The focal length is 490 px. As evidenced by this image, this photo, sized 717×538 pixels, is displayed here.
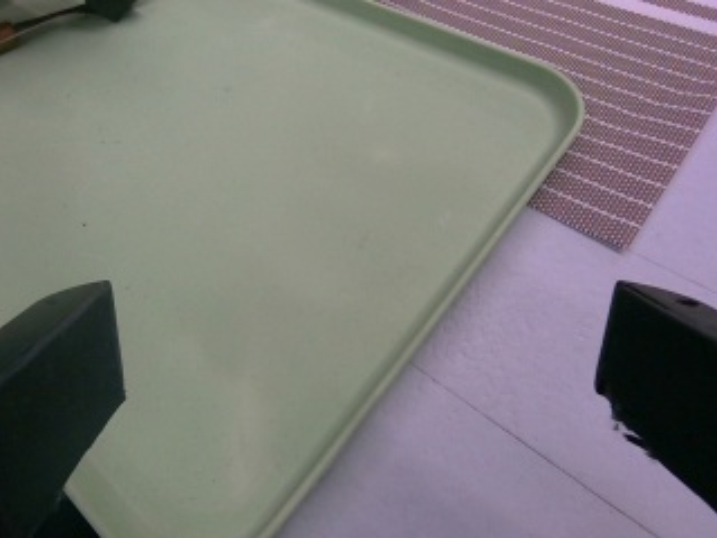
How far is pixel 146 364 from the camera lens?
183mm

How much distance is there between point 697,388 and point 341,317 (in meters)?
0.128

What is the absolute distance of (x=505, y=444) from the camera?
16.8 centimetres

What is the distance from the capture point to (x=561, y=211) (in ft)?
0.704

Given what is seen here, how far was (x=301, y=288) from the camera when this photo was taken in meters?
0.198

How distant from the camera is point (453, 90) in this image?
250mm

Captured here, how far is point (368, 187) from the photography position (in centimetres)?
22.3

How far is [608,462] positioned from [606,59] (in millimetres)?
201

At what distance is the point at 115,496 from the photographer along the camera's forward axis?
0.158m

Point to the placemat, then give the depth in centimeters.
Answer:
(646,110), 24.3 centimeters

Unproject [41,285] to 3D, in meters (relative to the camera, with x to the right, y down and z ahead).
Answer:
(-0.140, 0.007, 0.203)

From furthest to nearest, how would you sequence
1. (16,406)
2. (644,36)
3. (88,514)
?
(644,36)
(88,514)
(16,406)

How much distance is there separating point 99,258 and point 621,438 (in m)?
0.216

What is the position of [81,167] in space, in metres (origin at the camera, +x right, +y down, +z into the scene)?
(-0.142, -0.053, 0.238)

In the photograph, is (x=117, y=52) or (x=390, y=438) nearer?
(x=390, y=438)

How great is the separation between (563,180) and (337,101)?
0.376 feet

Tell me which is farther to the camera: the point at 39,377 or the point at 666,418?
the point at 666,418

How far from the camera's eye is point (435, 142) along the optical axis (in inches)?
9.20
